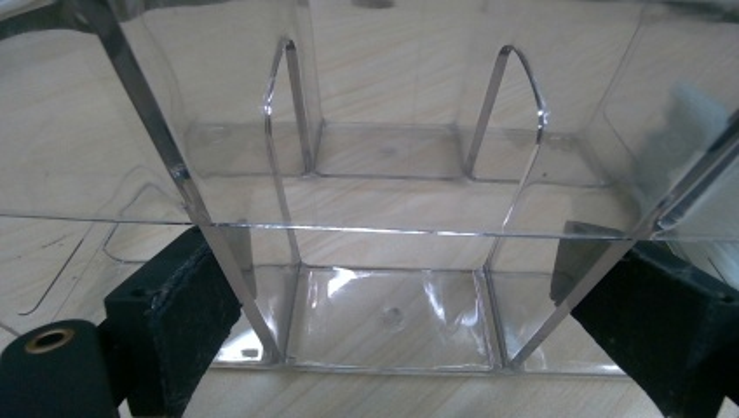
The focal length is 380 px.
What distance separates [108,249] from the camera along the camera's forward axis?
0.17 metres

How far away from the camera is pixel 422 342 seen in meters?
0.14

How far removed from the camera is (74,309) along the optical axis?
5.86 inches

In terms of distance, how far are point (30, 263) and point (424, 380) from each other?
0.572ft

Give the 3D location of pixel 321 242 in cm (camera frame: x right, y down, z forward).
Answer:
(-2.2, 1.6, 17.5)

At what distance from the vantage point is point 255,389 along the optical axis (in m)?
0.13

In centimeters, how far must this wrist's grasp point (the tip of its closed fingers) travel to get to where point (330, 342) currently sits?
5.5

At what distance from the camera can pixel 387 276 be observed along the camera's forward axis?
0.534 feet

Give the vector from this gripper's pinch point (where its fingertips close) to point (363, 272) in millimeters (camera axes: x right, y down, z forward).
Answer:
(-12, 20, 51)

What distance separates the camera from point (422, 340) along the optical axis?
0.463ft

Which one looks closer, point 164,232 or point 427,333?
point 427,333

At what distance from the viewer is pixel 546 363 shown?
0.456 ft

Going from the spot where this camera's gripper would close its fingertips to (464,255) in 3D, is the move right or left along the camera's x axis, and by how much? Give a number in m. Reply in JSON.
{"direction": "right", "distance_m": 0.033}

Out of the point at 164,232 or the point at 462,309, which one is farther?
the point at 164,232

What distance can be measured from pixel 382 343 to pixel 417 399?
2.2cm

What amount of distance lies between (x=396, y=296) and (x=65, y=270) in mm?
143

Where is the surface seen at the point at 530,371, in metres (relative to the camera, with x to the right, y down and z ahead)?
(0.058, 0.059, 0.137)

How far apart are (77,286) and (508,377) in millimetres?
176

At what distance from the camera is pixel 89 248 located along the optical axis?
0.558 ft

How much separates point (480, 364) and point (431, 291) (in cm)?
3.3

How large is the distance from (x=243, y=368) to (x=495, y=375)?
91 mm

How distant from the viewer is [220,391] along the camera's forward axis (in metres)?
0.13

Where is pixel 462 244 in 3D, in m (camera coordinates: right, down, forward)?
(0.043, 0.016, 0.175)

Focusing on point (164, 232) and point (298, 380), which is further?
point (164, 232)
